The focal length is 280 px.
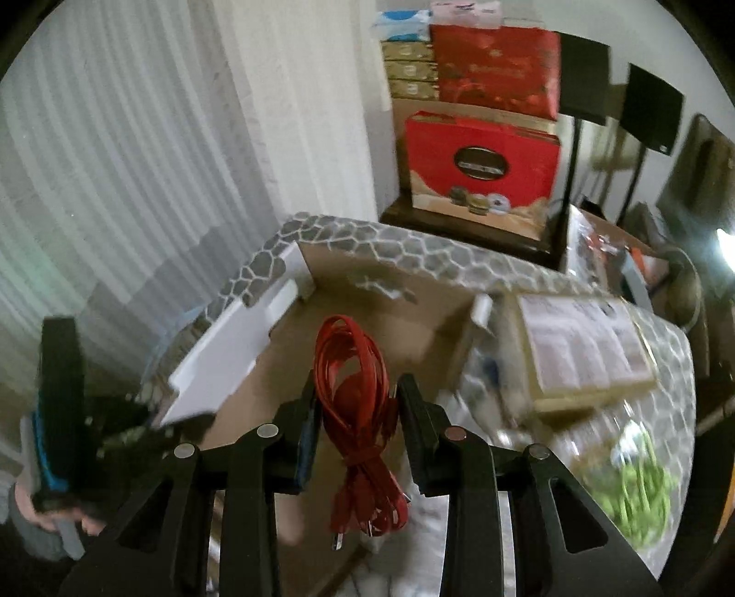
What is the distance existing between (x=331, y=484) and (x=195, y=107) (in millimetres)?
469

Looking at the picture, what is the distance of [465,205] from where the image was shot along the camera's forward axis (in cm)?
58.1

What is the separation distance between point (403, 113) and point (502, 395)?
63.1 cm

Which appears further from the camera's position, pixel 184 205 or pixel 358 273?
pixel 184 205

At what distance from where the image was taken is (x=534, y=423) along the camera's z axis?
0.14m

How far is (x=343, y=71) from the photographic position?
36.2cm

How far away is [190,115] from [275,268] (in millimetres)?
292

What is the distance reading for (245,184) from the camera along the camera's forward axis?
39.3 centimetres

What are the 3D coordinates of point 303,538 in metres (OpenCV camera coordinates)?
(-0.040, 0.163, 0.145)

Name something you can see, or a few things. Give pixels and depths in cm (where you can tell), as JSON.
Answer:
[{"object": "green cable", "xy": [639, 496]}, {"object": "coiled red cable", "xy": [354, 391]}, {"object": "printed label", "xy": [584, 345], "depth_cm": 15.0}]

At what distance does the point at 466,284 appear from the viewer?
0.27m

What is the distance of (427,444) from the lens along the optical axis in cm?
7.3

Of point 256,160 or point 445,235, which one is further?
point 445,235

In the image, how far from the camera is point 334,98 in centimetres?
38.2

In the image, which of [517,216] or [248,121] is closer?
[248,121]

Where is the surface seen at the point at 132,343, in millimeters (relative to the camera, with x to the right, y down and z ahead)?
(-437, 72, 408)

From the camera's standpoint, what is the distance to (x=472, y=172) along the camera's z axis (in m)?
0.51

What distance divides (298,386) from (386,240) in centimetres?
19.2
